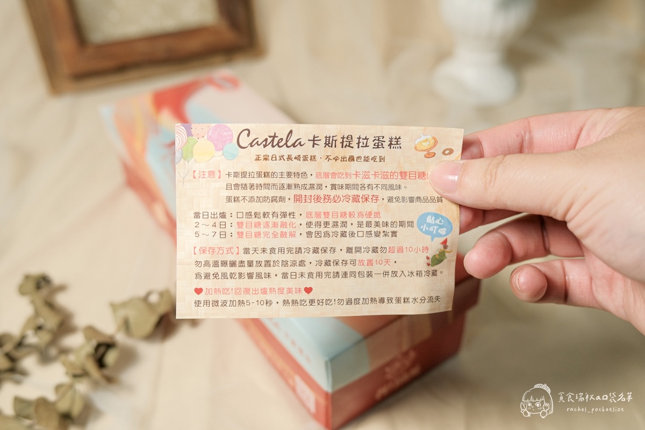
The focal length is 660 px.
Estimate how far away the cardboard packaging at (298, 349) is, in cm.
43.7
